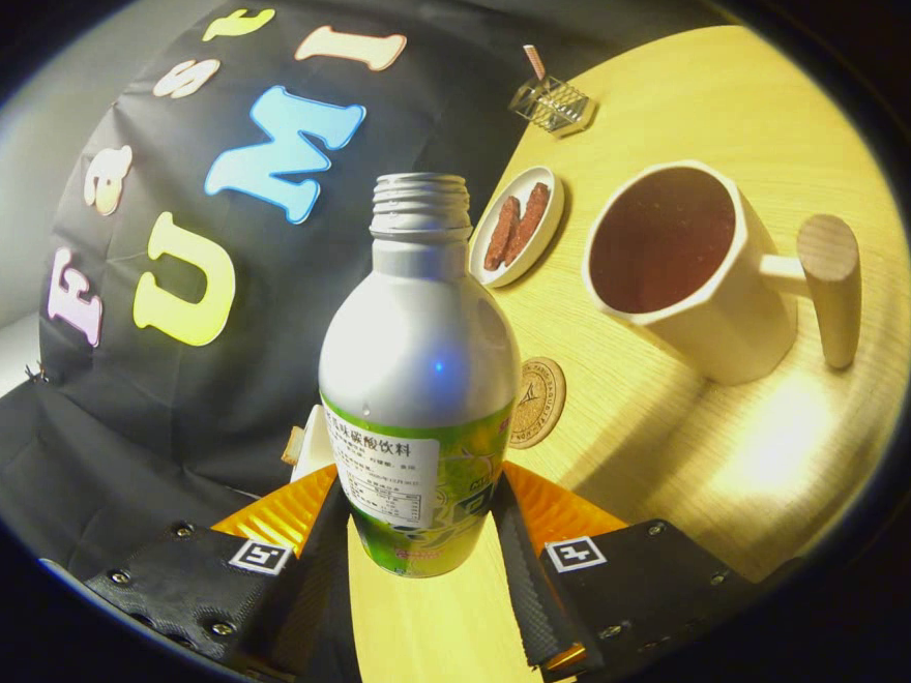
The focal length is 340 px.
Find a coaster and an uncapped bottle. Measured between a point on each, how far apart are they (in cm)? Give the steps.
Coaster: at (538, 402), depth ≈ 29.7 cm
Uncapped bottle: at (418, 360), depth ≈ 8.2 cm
Gap in the image plane ≈ 12.7 cm
Depth gap = 29.7 − 8.2 = 21.5 cm
Total distance = √(gap in the image plane² + depth gap²) = √(12.7² + 21.5²) = 25.0 cm
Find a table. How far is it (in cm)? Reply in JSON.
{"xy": [680, 443], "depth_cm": 15.2}
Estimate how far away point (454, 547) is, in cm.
11.7
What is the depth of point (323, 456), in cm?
41.8
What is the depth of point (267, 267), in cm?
66.2
